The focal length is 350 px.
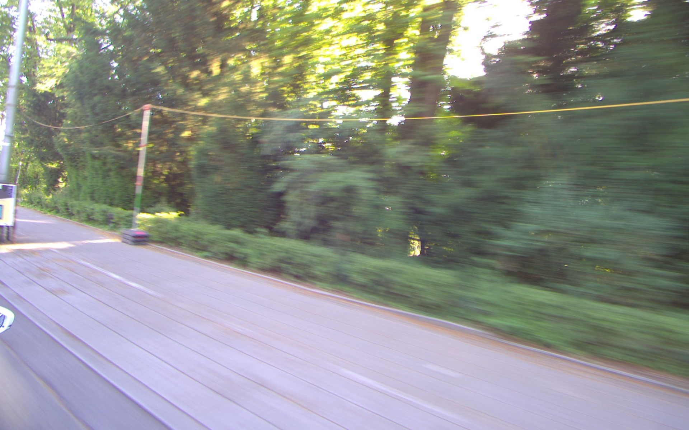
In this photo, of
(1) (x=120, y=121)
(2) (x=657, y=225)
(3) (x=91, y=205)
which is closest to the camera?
(2) (x=657, y=225)

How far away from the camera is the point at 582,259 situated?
5.43m

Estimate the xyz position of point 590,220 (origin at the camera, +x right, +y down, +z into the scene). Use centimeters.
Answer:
(339, -5, 492)

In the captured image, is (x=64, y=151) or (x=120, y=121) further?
(x=64, y=151)

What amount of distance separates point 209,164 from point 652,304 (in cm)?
933

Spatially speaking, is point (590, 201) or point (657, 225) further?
point (590, 201)

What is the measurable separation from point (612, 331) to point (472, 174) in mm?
3874

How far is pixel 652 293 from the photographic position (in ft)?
15.2

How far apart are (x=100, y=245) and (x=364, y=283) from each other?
7007mm

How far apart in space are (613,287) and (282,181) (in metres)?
6.61

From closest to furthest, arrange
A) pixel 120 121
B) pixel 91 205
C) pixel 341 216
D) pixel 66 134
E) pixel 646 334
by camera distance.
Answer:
1. pixel 646 334
2. pixel 341 216
3. pixel 120 121
4. pixel 91 205
5. pixel 66 134

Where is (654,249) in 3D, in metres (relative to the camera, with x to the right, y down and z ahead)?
(3.96, 0.31, 4.55)

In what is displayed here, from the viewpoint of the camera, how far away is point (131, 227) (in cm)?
1067

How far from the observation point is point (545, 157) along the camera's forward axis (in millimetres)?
5935

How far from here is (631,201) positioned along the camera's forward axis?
4855 millimetres

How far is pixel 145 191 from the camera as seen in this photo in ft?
41.7

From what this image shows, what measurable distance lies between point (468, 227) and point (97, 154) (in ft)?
36.7

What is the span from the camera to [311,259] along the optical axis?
6336mm

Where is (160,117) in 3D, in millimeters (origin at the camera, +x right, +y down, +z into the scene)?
(-6933, -3863, 13251)

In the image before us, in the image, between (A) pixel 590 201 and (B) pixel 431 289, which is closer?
(B) pixel 431 289

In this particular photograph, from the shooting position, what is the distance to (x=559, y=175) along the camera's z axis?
18.3 feet

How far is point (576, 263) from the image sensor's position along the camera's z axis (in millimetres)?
5481

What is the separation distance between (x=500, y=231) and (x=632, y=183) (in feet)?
6.40
